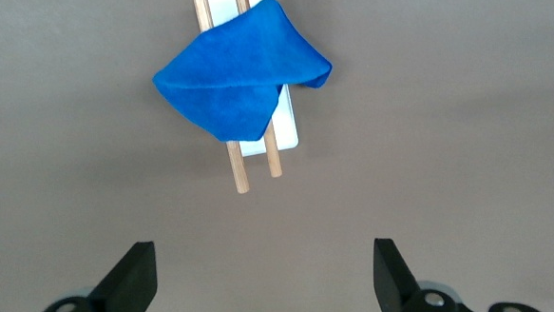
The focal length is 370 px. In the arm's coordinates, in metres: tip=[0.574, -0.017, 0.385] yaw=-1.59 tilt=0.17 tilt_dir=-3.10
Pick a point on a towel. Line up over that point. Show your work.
Towel: pixel (238, 74)
Where the gripper would land: (278, 97)
Offset right in the picture ≈ -0.043 m
Offset up in the picture ≈ 0.033 m
Picture right, in the arm's axes = (cos(yaw), sin(yaw)) = (cos(-1.59), sin(-1.59)) = (-0.019, -1.000)
Picture up, in the arm's axes = (-sin(yaw), cos(yaw)) = (1.000, -0.019)
Move = offset right × picture right + offset up × picture up = -0.043 × (-0.019, -1.000) + 0.033 × (1.000, -0.019) = (0.034, 0.042) m
Target = tip + move = (0.574, -0.017) + (0.034, 0.042) = (0.608, 0.025) m
Length of the move = √(0.034² + 0.042²) = 0.054 m
Already lined up (within 0.02 m)? 0.054 ≥ 0.02, so no
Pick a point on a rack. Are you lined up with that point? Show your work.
Rack: pixel (237, 165)
Where the gripper would land: (278, 97)
Offset right in the picture ≈ -0.052 m
Offset up in the picture ≈ -0.075 m
Picture right, in the arm's axes = (cos(yaw), sin(yaw)) = (cos(-1.59), sin(-1.59)) = (-0.019, -1.000)
Picture up, in the arm's axes = (-sin(yaw), cos(yaw)) = (1.000, -0.019)
Move = offset right × picture right + offset up × picture up = -0.052 × (-0.019, -1.000) + (-0.075) × (1.000, -0.019) = (-0.074, 0.053) m
Target = tip + move = (0.574, -0.017) + (-0.074, 0.053) = (0.500, 0.036) m
Length of the move = √((-0.074)² + 0.053²) = 0.091 m
Lined up (within 0.02 m)? 0.091 ≥ 0.02, so no
